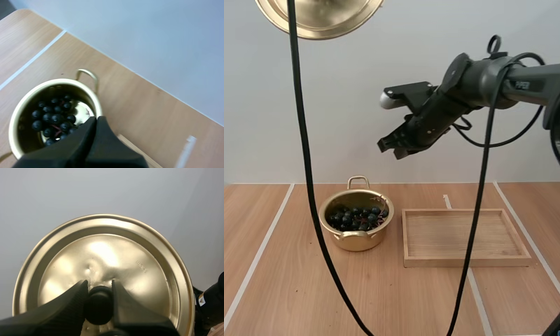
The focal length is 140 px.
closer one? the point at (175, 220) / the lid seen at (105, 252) the lid seen at (105, 252)
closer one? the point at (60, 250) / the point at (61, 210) the point at (60, 250)
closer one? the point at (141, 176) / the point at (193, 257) the point at (141, 176)
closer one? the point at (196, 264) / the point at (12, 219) the point at (12, 219)
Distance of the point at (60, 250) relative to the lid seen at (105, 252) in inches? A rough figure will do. 2 inches
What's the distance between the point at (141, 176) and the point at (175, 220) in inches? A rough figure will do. 8 inches
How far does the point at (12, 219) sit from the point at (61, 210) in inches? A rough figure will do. 4 inches
